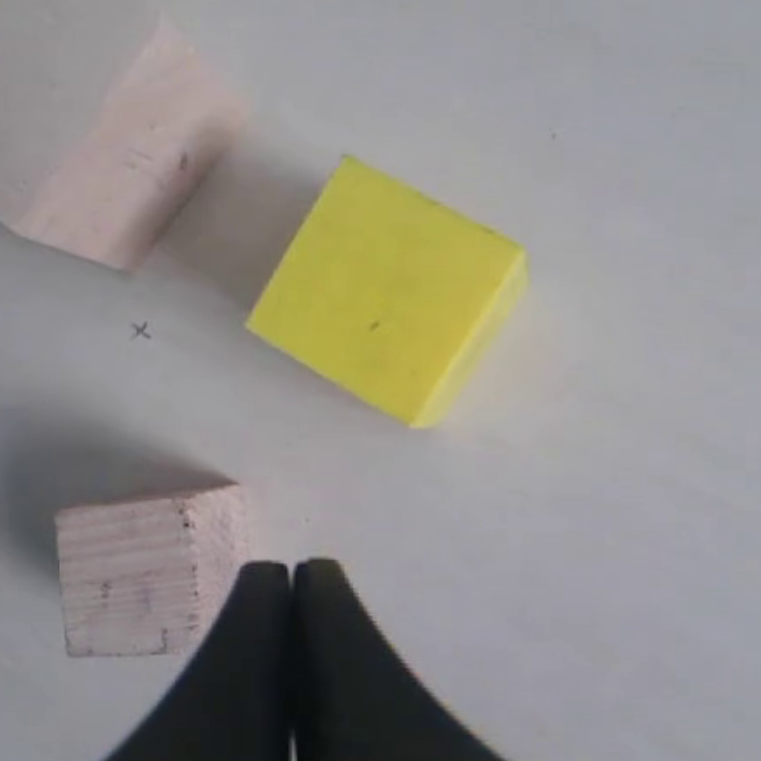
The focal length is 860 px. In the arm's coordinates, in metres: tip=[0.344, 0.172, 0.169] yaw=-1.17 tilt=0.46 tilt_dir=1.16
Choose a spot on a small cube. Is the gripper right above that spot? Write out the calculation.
Small cube: at (149, 567)
Spot straight below the gripper: (451, 470)
Error right in the picture ≈ -0.090 m
Error up in the picture ≈ -0.031 m
Picture right, in the arm's axes = (cos(yaw), sin(yaw)) = (cos(-1.17), sin(-1.17)) = (0.390, -0.921)
Picture up, in the arm's axes = (-sin(yaw), cos(yaw)) = (0.921, 0.390)
Move = error right · picture right + error up · picture up = -0.090 · (0.390, -0.921) + (-0.031) · (0.921, 0.390) = (-0.064, 0.071) m
New position = tip + move = (0.344, 0.172) + (-0.064, 0.071) = (0.280, 0.243) m
Length of the move = √((-0.064)² + 0.071²) = 0.096 m
Lined up (within 0.02 m)? 0.096 ≥ 0.02, so no
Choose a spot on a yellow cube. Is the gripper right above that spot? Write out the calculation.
Yellow cube: at (390, 293)
Spot straight below the gripper: (451, 470)
Error right in the picture ≈ -0.013 m
Error up in the picture ≈ 0.057 m
Picture right, in the arm's axes = (cos(yaw), sin(yaw)) = (cos(-1.17), sin(-1.17)) = (0.390, -0.921)
Picture up, in the arm's axes = (-sin(yaw), cos(yaw)) = (0.921, 0.390)
Move = error right · picture right + error up · picture up = -0.013 · (0.390, -0.921) + 0.057 · (0.921, 0.390) = (0.047, 0.034) m
New position = tip + move = (0.344, 0.172) + (0.047, 0.034) = (0.391, 0.206) m
Length of the move = √(0.047² + 0.034²) = 0.058 m
Lined up (within 0.02 m)? 0.058 ≥ 0.02, so no
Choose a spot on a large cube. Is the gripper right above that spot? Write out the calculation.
Large cube: at (79, 118)
Spot straight below the gripper: (451, 470)
Error right in the picture ≈ -0.104 m
Error up in the picture ≈ 0.108 m
Picture right, in the arm's axes = (cos(yaw), sin(yaw)) = (cos(-1.17), sin(-1.17)) = (0.390, -0.921)
Picture up, in the arm's axes = (-sin(yaw), cos(yaw)) = (0.921, 0.390)
Move = error right · picture right + error up · picture up = -0.104 · (0.390, -0.921) + 0.108 · (0.921, 0.390) = (0.059, 0.138) m
New position = tip + move = (0.344, 0.172) + (0.059, 0.138) = (0.403, 0.310) m
Length of the move = √(0.059² + 0.138²) = 0.150 m
Lined up (within 0.02 m)? 0.150 ≥ 0.02, so no
